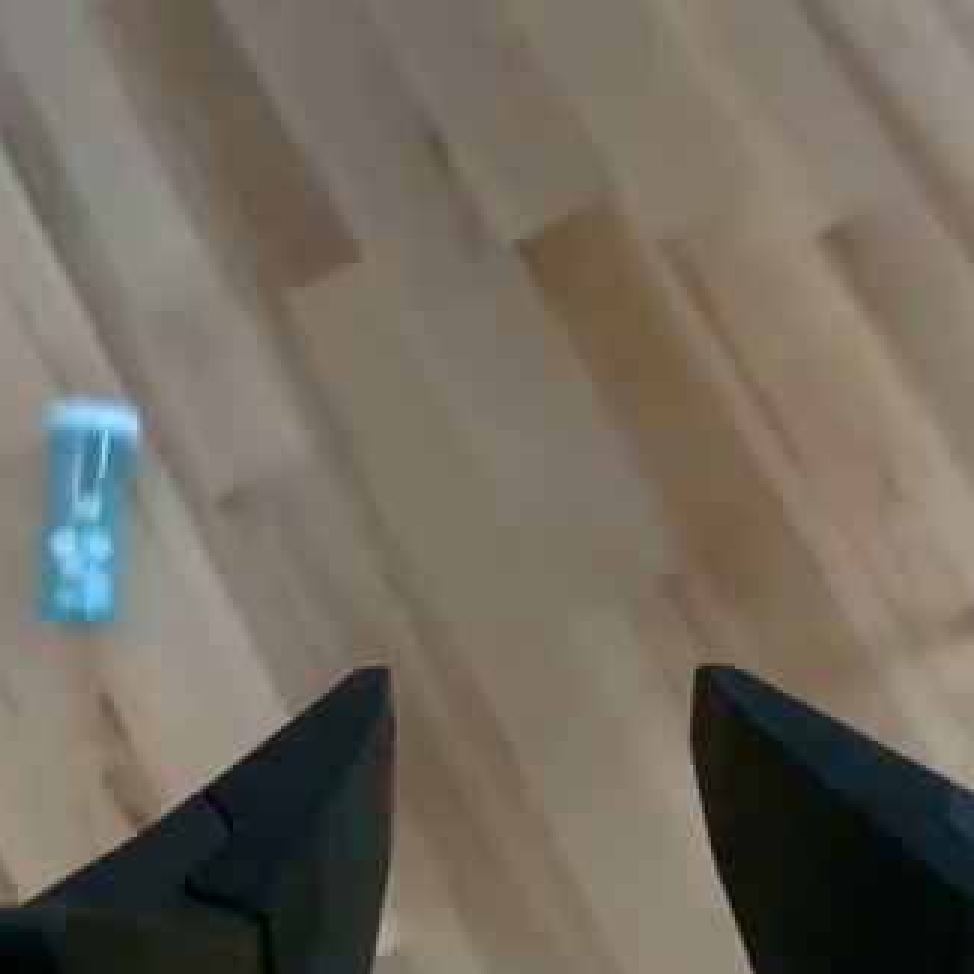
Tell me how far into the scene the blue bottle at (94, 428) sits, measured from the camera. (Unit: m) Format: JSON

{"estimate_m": 0.291}

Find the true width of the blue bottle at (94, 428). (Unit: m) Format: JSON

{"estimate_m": 0.022}

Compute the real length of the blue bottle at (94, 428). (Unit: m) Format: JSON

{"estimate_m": 0.068}

